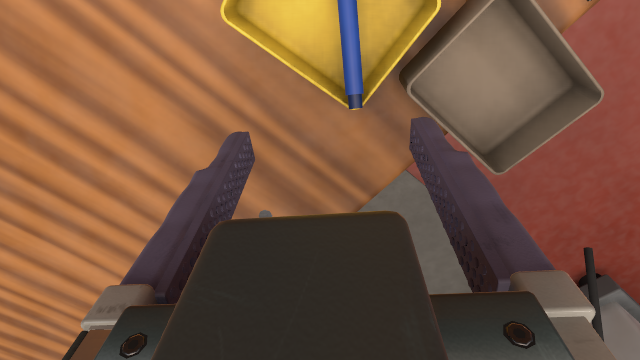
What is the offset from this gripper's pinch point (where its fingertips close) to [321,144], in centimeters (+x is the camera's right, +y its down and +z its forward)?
(-0.3, -1.9, 19.5)

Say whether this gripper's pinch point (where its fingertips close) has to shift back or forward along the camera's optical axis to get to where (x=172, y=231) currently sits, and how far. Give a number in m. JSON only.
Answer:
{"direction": "back", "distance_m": 0.066}

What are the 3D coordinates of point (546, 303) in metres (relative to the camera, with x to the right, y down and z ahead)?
(0.047, 0.026, 0.068)

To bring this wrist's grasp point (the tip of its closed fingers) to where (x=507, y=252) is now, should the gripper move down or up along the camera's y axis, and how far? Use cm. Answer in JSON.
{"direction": "down", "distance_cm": 3.9}

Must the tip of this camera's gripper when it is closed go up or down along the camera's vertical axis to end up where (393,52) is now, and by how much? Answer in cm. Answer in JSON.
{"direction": "up", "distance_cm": 9.1}

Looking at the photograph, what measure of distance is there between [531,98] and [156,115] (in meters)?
0.388

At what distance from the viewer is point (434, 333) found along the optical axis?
3.4 cm

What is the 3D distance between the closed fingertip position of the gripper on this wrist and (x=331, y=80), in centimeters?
16.8

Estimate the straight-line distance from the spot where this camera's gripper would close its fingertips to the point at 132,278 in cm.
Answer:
10.8

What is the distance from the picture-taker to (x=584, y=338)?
6.3 cm

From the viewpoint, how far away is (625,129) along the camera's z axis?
113.8 cm

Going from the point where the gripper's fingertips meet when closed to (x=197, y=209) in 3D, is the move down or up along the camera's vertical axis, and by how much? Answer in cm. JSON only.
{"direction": "down", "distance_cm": 3.1}

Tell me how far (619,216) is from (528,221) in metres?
0.359

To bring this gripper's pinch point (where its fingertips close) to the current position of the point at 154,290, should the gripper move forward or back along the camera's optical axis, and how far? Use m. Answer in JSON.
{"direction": "back", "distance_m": 0.084}

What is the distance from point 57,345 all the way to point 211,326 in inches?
31.05

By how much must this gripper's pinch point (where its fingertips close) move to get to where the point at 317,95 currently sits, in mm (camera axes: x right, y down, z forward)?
(-8, -66, 165)

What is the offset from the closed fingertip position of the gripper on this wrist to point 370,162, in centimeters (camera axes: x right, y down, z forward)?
(5.3, 0.1, 20.5)

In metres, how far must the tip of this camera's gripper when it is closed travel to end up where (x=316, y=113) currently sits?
0.183

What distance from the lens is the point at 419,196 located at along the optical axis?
130.7 cm

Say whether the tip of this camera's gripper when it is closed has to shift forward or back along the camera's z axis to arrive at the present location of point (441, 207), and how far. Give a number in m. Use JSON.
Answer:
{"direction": "back", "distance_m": 0.050}
